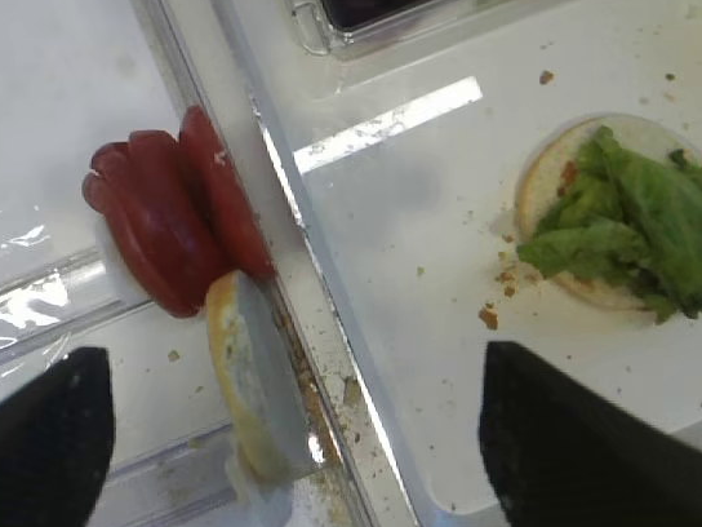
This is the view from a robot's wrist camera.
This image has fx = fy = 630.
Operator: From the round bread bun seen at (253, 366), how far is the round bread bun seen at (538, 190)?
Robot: around 0.161 meters
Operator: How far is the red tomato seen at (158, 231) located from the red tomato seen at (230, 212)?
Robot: around 0.030 meters
